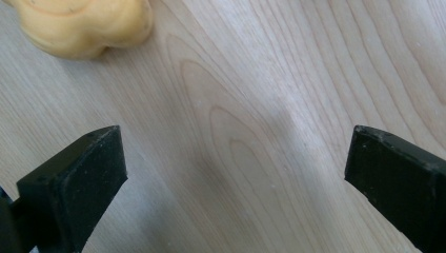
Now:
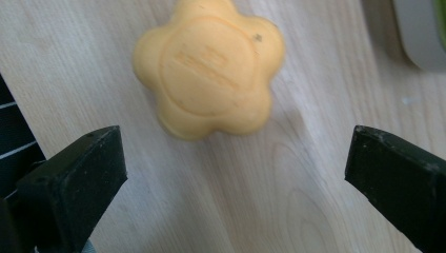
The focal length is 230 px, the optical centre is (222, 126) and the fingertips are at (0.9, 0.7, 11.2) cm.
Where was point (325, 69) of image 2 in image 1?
out of view
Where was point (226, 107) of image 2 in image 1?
[83, 0]
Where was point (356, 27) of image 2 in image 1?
out of view
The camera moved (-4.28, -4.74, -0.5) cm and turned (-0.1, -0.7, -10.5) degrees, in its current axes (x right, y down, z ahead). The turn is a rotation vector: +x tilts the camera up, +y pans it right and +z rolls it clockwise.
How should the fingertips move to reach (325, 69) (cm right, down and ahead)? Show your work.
In image 1: out of view, so can't triangulate
Estimated depth ≈ 12.3 cm
Right of the camera = (x − centre x) × depth / focal length = (325 − 222) × 12.3 / 230 = 5.5 cm
Down from the camera = (y − centre y) × depth / focal length = (69 − 126) × 12.3 / 230 = -3.0 cm
Offset = (right, down, depth) − fingertips = (5.5, -3.0, 12.3) − (0.9, 0.7, 11.2) = (4.6, -3.7, 1.1) cm
Between the fingers? no
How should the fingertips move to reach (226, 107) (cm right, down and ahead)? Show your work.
In image 1: (83, 0)
Lens distortion: small
Without the rotation = (83, 0) rotated by (0.1, 0.7, 10.5) degrees = (112, -23)
Disparity in y = -23 − 107 = -130 px
Pixels from centre = -23 − 126 = -149 px
Depth = (focal length × move down − pixels from centre × move ahead) / disparity = (230 × (-4.74) − (-149) × (-0.5)) / (-130) = (-1090.2 − 74.5) / (-130) = -1164.7 / (-130) = 9.0 cm
Right of the camera = (x − centre x) × depth / focal length = (226 − 222) × 9.0 / 230 = 0.2 cm
Down from the camera = (y − centre y) × depth / focal length = (107 − 126) × 9.0 / 230 = -0.7 cm
Offset = (right, down, depth) − fingertips = (0.2, -0.7, 9.0) − (0.9, 0.7, 11.2) = (-0.7, -1.4, -2.2) cm
Between the fingers? no
